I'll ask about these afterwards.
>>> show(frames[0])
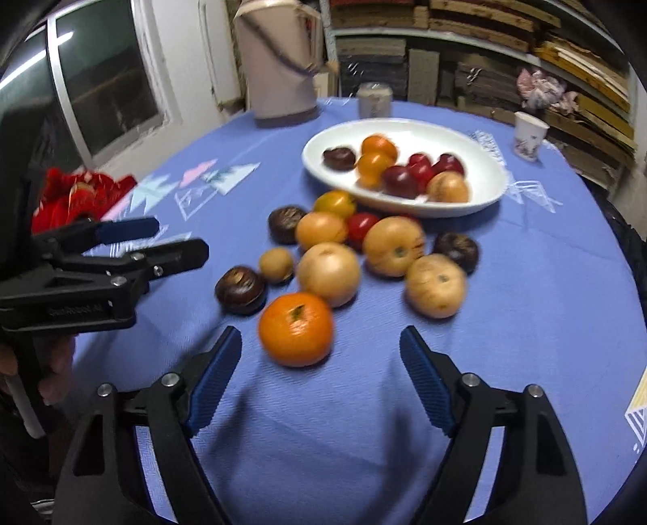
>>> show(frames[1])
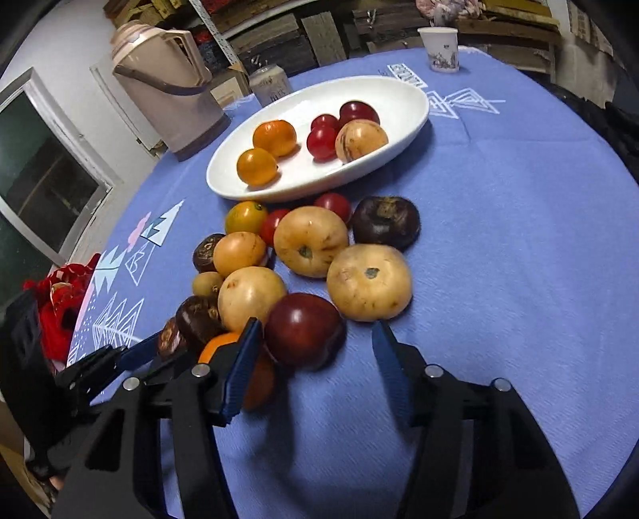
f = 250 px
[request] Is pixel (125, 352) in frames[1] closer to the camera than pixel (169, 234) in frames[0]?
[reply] yes
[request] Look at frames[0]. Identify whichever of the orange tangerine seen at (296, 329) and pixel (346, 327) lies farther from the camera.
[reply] pixel (346, 327)
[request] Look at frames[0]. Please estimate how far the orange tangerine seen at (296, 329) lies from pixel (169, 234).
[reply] roughly 234 mm
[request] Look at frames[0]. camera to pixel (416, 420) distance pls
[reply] roughly 117 mm
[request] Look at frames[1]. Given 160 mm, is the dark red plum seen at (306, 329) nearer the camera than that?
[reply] yes
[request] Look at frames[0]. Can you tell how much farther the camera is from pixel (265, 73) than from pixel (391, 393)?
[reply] roughly 259 mm
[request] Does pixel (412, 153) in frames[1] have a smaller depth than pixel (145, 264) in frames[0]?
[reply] no
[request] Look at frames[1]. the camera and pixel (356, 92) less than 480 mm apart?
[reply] yes
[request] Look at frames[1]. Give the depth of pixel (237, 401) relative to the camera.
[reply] roughly 71 mm
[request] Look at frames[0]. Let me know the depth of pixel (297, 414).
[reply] roughly 129 mm
